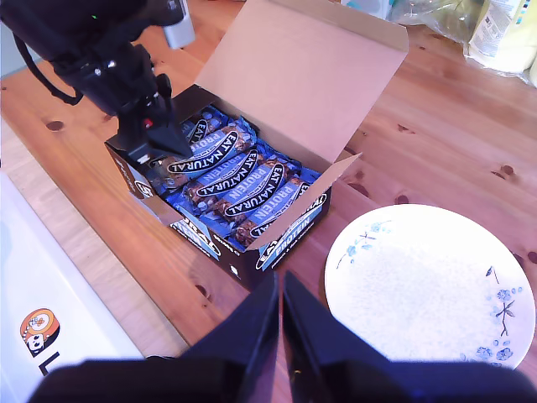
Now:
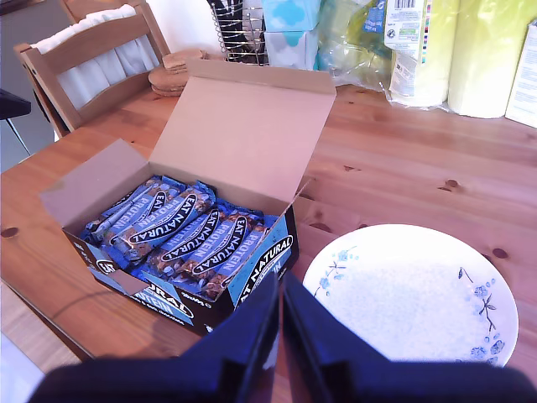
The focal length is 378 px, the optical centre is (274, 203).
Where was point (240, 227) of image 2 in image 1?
[276, 176]
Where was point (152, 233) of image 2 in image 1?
[190, 166]
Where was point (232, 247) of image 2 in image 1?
[265, 194]
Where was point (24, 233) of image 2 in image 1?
[69, 130]
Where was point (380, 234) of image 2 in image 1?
[418, 213]
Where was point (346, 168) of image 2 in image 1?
[399, 127]
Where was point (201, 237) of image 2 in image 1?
[237, 177]
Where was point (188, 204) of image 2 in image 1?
[228, 141]
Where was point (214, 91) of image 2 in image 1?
[278, 19]
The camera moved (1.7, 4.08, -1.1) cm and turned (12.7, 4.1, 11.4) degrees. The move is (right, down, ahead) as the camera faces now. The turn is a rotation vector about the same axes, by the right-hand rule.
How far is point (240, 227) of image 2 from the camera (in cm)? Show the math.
In image 1: (276, 176)
Lens distortion: small
Without the rotation = (276, 176) rotated by (-12.7, -4.1, -11.4) degrees = (252, 263)
Shift in y = 263 − 227 = 36 px
Pixels from centre = 263 − 203 = 60 px
Depth = (focal length × move down − pixels from centre × move ahead) / shift = (378 × 4.08 − 60 × (-1.1)) / 36 = (1542.24 − (-66)) / 36 = 1608.24 / 36 = 44.7 cm
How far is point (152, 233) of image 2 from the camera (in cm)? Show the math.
In image 1: (190, 166)
Lens distortion: small
Without the rotation = (190, 166) rotated by (-12.7, -4.1, -11.4) degrees = (163, 270)
Shift in y = 270 − 233 = 37 px
Pixels from centre = 270 − 203 = 67 px
Depth = (focal length × move down − pixels from centre × move ahead) / shift = (378 × 4.08 − 67 × (-1.1)) / 37 = (1542.24 − (-73.7)) / 37 = 1615.94 / 37 = 43.7 cm
